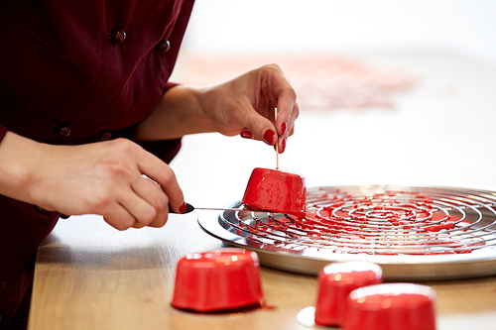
Give me the longest visible dimension of the red mirror glaze cake near [276, 191]. I need it in millimetres. Answer in JSON.
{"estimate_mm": 62}

What would a ruler say the wooden toothpick is, lengthwise? I need it in millimetres. Answer in JSON.
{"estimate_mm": 69}

Before I do anything, I need to know how wide the wooden toothpick is. I need it in millimetres. Answer in JSON.
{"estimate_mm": 2}

